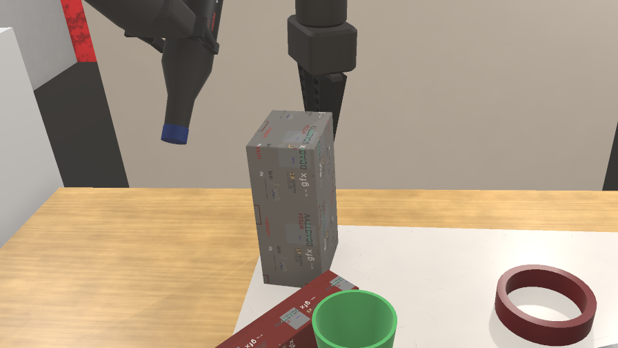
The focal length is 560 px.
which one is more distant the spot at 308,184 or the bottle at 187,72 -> The farther one is the bottle at 187,72.
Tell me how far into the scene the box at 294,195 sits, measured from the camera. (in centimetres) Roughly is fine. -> 57cm or so.
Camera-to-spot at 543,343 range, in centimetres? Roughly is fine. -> About 53cm.
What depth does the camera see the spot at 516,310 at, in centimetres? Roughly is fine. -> About 54cm from the camera.
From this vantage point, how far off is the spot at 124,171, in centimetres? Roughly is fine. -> 243cm, roughly.
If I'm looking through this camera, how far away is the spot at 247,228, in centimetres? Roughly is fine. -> Estimated at 73cm.
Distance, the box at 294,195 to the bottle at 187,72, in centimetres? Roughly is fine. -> About 21cm.
